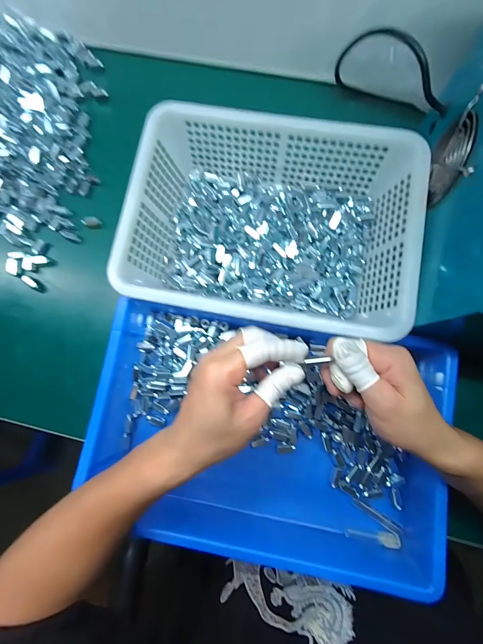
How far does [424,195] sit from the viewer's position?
0.29 meters

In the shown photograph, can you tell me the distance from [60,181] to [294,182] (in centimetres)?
33.6

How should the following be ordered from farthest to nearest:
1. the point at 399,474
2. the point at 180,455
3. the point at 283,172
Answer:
the point at 283,172 → the point at 399,474 → the point at 180,455

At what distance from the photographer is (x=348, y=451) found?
326 millimetres

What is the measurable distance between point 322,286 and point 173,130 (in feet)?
0.87

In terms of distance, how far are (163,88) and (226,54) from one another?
111mm

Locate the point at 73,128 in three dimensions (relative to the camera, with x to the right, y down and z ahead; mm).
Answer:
(-253, -290, 410)

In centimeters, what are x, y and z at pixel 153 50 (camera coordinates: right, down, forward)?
(-14.0, -43.1, 43.4)

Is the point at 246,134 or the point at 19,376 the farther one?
the point at 19,376

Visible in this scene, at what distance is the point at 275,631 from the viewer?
22.9cm

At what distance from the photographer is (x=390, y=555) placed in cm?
29.5

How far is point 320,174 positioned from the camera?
1.171ft

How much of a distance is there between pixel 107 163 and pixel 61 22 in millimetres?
239

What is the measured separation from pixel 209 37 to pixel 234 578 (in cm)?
71.0

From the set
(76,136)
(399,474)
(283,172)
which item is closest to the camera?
(399,474)

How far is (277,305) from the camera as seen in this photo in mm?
359

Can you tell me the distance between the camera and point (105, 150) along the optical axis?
1.349ft

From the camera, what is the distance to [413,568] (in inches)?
10.82

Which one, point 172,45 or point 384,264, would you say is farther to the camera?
point 172,45

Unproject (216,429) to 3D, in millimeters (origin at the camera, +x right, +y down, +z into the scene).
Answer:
(-19, 80, 203)

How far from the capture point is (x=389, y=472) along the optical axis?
12.67 inches

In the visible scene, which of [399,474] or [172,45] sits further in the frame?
[172,45]

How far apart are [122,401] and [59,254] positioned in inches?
9.29
